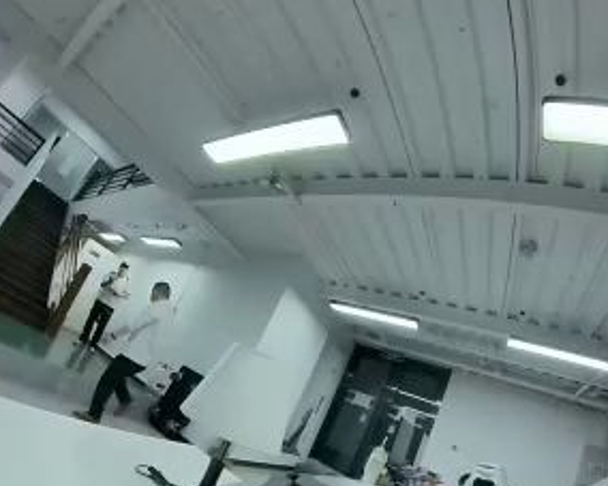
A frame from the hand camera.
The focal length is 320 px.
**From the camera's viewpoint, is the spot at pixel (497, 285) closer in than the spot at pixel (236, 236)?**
Yes

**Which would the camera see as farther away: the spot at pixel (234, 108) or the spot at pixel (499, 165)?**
Of the spot at pixel (234, 108) and the spot at pixel (499, 165), the one farther from the camera is the spot at pixel (234, 108).

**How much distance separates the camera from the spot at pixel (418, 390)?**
The picture puts the spot at pixel (418, 390) at a depth of 458 cm.

